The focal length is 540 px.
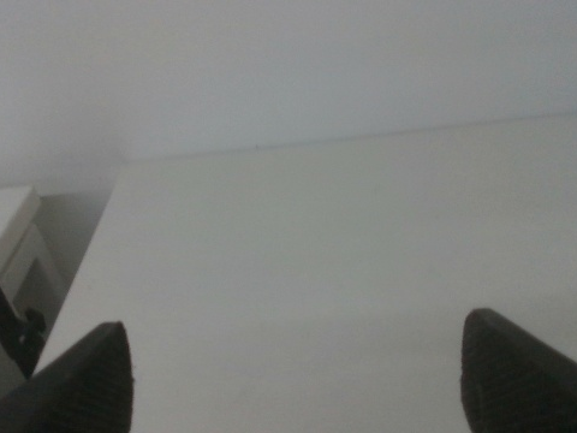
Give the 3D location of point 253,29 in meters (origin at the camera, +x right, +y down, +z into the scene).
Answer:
(-0.038, -0.202, 0.589)

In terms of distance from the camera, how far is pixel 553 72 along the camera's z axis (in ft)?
2.063

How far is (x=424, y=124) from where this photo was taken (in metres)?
0.659

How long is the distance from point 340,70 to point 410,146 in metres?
0.121

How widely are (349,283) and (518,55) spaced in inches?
13.87

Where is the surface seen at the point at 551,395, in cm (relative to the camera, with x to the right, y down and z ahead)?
(4.1, 2.8, 8.5)

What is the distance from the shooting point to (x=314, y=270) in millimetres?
477

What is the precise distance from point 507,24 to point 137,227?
0.453 m

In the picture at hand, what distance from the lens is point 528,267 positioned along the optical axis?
445 millimetres

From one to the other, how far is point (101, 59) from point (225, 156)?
0.178m

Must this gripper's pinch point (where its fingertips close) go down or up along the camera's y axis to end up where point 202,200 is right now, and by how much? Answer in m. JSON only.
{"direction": "up", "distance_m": 0.049}

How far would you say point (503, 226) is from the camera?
493 millimetres

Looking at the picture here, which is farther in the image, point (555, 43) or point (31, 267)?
point (31, 267)

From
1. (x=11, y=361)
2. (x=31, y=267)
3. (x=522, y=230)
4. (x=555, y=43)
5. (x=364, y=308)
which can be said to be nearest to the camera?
(x=364, y=308)

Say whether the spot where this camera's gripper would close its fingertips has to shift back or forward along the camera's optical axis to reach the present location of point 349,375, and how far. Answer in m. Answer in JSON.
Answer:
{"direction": "forward", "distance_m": 0.257}

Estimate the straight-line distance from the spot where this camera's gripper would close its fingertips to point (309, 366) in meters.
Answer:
0.278

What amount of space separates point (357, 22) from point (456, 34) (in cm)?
11.0

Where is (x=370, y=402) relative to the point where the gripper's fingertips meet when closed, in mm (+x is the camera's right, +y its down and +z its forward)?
(51, 90, 237)

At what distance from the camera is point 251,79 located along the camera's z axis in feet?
2.037

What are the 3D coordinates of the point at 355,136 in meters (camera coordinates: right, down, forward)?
(0.081, -0.098, 0.666)

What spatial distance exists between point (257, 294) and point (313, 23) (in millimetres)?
306

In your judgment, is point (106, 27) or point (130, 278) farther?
point (106, 27)

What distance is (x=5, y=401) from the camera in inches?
3.39

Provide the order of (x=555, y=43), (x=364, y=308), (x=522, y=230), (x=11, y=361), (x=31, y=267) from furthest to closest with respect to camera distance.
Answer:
(x=31, y=267) > (x=555, y=43) > (x=11, y=361) > (x=522, y=230) > (x=364, y=308)

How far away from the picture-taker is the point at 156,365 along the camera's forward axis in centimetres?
40.7

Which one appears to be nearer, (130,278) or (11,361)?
(130,278)

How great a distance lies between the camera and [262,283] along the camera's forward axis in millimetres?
470
